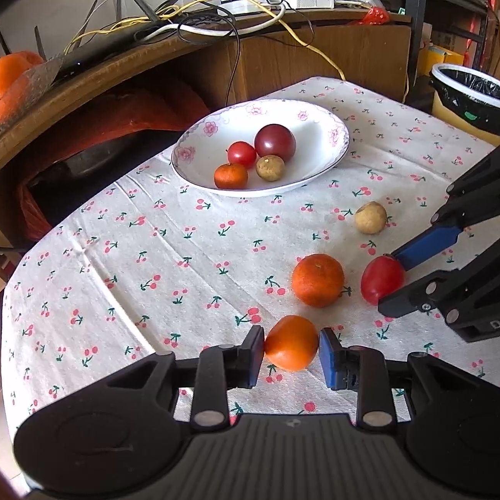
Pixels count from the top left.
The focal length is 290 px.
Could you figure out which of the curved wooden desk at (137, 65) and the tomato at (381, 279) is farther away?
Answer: The curved wooden desk sits farther back.
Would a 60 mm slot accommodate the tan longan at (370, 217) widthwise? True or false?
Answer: true
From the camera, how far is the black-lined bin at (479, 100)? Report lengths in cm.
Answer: The depth is 40.8 cm.
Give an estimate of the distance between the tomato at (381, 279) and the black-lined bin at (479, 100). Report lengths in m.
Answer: They're about 0.520 m apart.
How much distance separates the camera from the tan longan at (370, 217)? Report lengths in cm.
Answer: Somewhere near 20.8 cm.
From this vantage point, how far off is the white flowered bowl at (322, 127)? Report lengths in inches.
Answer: It's about 11.3 in away.
